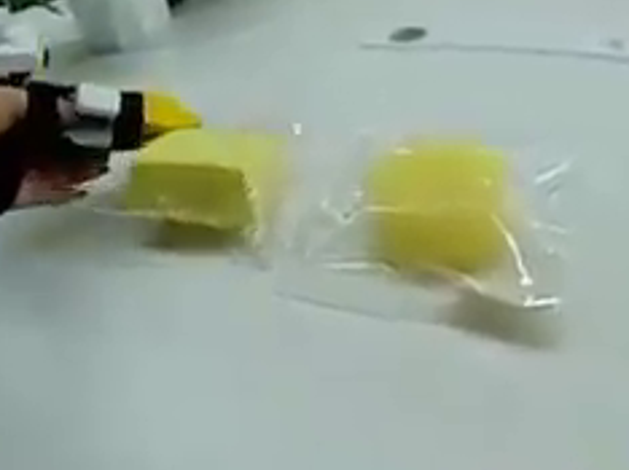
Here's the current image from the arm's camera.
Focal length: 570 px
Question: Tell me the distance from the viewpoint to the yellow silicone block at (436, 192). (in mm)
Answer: Roughly 285 mm.

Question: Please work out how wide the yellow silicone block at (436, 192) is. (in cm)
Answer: The yellow silicone block at (436, 192): about 7.0 cm.

